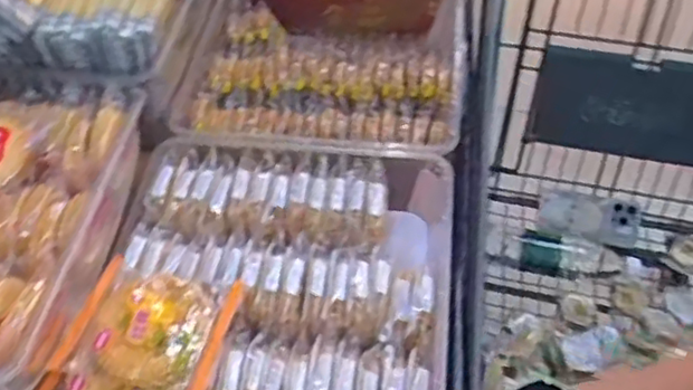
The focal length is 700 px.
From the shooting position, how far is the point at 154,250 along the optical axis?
65.8 cm

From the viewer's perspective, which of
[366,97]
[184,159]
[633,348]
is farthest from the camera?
[633,348]

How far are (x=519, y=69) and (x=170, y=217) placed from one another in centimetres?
60.6

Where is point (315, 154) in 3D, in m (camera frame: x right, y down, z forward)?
(-0.031, -0.040, 0.697)

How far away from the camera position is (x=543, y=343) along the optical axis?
938 millimetres

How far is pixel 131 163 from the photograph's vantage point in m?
0.677

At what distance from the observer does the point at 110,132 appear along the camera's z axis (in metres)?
0.616

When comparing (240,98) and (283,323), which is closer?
(283,323)

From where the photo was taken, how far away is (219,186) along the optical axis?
69.2 centimetres

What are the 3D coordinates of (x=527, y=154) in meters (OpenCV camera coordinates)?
(0.278, -0.064, 1.112)

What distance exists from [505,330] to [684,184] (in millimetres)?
354

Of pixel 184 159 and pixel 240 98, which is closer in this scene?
pixel 184 159

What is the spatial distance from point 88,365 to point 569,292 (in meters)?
0.739

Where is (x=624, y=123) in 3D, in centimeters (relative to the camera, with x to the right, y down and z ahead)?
(40.1, -10.5, 104.8)

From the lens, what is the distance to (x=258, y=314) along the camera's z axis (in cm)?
60.1

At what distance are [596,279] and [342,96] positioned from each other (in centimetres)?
52.0

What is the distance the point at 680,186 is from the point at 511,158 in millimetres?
243

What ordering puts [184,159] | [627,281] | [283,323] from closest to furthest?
[283,323], [184,159], [627,281]

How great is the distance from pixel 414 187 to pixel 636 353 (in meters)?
0.417

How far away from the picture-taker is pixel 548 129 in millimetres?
1086

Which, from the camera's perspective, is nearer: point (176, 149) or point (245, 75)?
point (176, 149)

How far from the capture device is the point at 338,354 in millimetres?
579

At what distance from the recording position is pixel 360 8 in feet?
3.160
